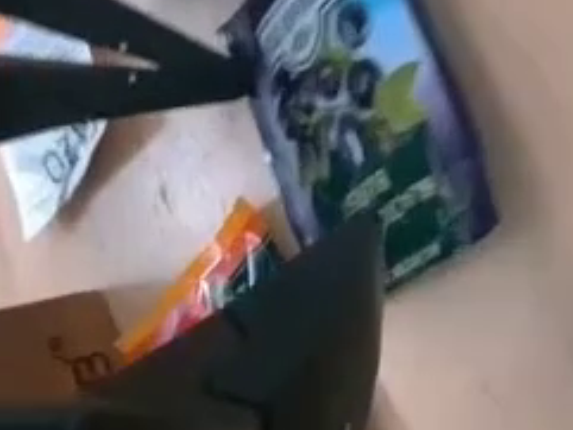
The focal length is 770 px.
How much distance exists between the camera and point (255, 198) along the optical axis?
18.7 centimetres

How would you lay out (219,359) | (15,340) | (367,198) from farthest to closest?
(15,340) > (367,198) > (219,359)

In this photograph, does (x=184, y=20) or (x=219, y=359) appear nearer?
(x=219, y=359)

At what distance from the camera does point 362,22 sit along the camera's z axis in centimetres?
15.0

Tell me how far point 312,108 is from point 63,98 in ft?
0.160

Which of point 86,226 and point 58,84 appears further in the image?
point 86,226

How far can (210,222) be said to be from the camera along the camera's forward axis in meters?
0.203

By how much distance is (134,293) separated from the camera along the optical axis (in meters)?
0.233

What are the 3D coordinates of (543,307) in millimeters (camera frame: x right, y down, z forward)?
(44, 16, 130)

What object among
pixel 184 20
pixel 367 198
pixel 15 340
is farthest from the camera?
pixel 15 340

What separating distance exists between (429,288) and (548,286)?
2.7cm

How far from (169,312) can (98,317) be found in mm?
36

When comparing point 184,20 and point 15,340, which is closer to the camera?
point 184,20

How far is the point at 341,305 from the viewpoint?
81 mm

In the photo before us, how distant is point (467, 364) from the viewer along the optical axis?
5.69 inches

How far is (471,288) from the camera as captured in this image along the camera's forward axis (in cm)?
14.2

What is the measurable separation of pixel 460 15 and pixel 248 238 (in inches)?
3.02

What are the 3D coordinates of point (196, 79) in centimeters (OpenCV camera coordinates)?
(-1.9, -3.0, 17.4)

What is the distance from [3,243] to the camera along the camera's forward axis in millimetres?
299

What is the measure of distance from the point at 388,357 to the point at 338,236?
0.069 metres

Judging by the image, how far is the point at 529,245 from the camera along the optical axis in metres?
0.131

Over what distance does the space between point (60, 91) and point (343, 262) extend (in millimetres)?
93

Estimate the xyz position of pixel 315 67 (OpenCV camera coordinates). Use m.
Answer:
(0.006, -0.031, 0.162)
